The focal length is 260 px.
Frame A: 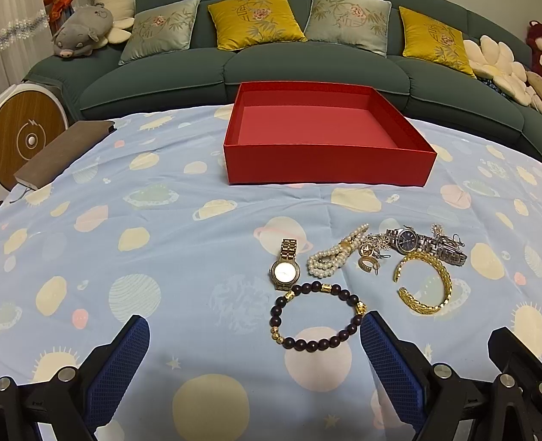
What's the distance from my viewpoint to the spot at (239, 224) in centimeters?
24.6 centimetres
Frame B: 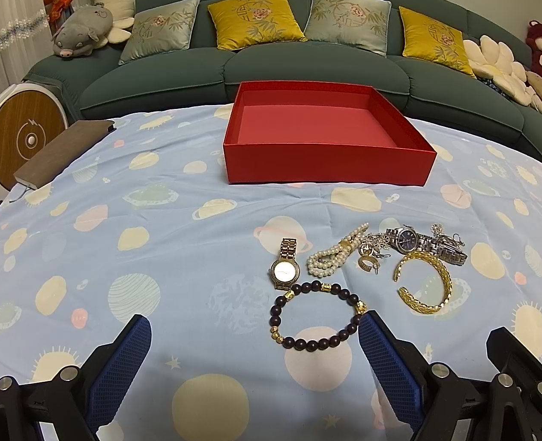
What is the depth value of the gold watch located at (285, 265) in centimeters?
20.1 centimetres
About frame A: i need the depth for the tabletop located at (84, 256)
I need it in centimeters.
21.8 centimetres
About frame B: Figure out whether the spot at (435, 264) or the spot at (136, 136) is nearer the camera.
The spot at (435, 264)
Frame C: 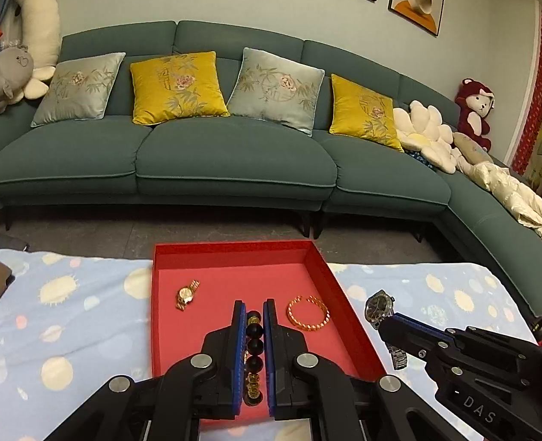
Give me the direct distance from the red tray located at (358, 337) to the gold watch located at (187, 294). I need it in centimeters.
22.2 centimetres
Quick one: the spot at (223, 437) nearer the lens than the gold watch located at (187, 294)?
Yes
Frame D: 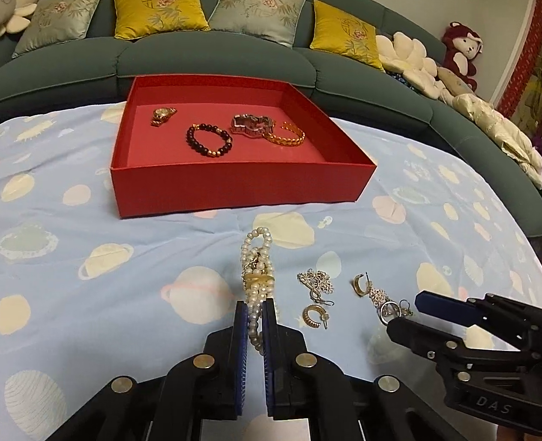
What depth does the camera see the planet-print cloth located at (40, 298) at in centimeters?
12.5 centimetres
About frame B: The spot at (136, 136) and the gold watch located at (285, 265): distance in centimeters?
35.7 centimetres
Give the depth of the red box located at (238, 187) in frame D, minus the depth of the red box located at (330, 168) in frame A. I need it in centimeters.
-6.2 centimetres
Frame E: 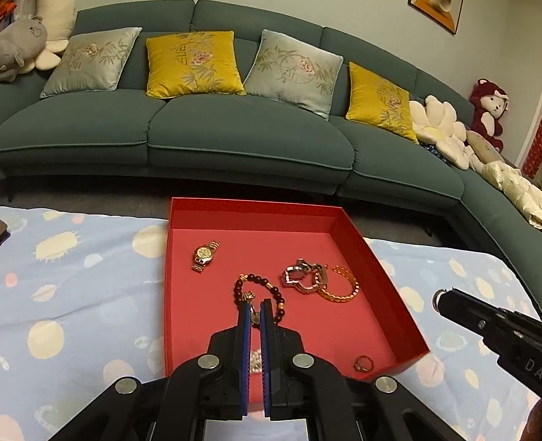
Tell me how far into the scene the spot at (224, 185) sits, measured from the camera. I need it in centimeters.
118.9 centimetres
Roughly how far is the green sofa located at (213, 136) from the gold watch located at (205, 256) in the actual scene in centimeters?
57.7 centimetres
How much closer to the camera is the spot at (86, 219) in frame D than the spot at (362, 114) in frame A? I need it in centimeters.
24.9 centimetres
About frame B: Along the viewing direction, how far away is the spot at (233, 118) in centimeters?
32.2 centimetres
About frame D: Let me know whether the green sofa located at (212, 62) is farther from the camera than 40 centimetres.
Yes
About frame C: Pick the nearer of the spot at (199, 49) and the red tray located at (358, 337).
The red tray located at (358, 337)
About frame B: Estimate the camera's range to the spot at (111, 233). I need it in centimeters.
23.9 centimetres
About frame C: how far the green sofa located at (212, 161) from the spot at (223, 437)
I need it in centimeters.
75.8 centimetres
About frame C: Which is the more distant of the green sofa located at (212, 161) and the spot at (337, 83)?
The spot at (337, 83)
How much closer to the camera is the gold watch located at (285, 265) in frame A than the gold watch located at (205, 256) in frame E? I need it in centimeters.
8.5 centimetres
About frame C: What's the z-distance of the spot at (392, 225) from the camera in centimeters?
142.3 centimetres
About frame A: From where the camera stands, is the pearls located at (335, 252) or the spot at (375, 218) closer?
The pearls located at (335, 252)
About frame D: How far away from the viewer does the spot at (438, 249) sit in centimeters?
26.9 centimetres
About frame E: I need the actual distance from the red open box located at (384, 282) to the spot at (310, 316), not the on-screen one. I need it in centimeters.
9.6 centimetres
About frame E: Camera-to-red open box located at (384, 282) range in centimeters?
28.2 centimetres
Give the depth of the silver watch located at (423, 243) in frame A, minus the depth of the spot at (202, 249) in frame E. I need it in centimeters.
-7.0 centimetres
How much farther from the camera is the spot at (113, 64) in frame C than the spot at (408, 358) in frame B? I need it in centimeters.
85.7 centimetres
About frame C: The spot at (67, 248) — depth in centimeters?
80.9 centimetres
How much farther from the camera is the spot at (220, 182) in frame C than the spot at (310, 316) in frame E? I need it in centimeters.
56.2 centimetres
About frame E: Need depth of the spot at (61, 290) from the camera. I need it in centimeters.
20.8 centimetres
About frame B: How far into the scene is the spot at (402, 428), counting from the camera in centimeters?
11.6 centimetres
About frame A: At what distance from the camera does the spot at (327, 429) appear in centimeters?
12.3 centimetres
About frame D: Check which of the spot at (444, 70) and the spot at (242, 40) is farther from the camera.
The spot at (444, 70)
